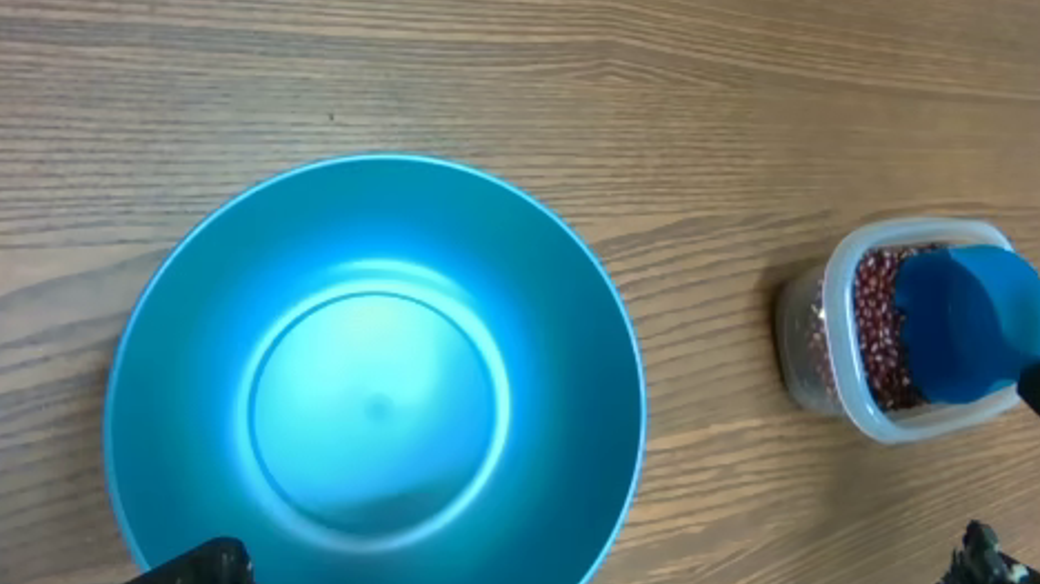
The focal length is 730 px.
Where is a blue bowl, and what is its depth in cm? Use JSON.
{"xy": [376, 416], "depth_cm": 29.2}
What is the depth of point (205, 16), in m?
0.303
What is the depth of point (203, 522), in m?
0.228
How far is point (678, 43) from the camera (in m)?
0.423
